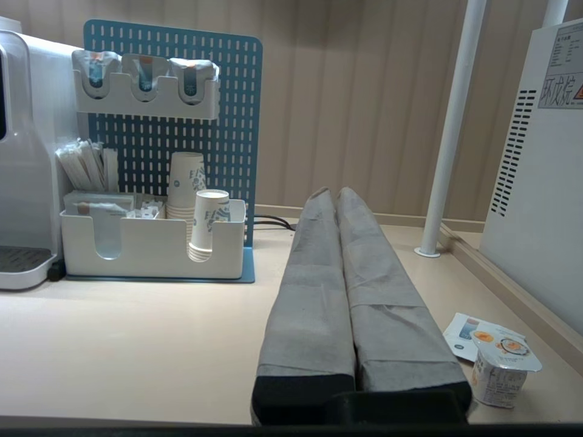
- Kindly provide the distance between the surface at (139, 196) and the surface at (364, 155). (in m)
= 0.574
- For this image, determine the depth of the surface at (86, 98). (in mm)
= 599
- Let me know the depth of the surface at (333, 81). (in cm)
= 95.5
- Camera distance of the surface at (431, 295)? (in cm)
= 67.4
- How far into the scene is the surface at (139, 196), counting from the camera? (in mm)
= 659
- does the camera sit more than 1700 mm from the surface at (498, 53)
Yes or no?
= no
